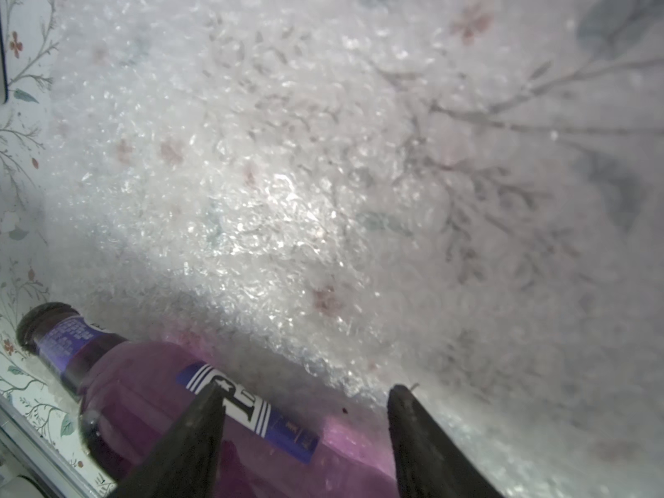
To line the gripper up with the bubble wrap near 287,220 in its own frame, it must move 42 mm up.
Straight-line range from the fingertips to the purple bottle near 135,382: 77 mm.
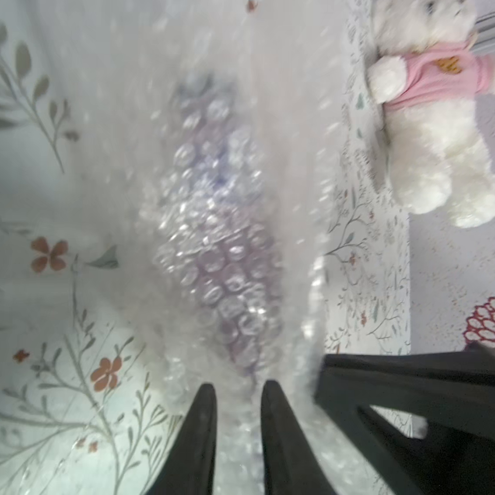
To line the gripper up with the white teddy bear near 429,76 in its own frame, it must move 83 mm up.
